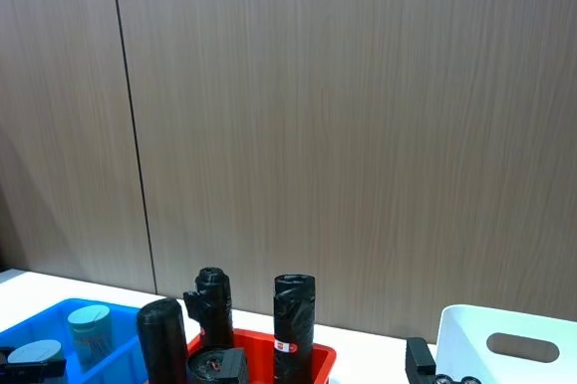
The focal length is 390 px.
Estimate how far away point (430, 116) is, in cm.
50.7
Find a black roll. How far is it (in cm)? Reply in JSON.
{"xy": [293, 288], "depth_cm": 42.0}
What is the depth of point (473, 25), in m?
0.458
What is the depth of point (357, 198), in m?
0.574
